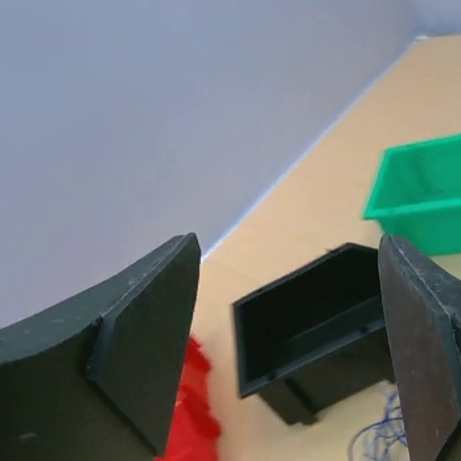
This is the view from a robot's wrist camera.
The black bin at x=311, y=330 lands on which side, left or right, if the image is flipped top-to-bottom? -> right
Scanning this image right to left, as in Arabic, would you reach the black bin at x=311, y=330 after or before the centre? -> before
